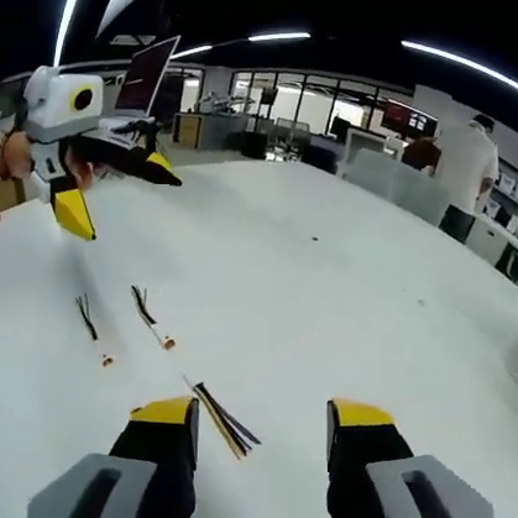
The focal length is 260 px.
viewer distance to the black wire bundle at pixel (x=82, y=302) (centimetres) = 23.9
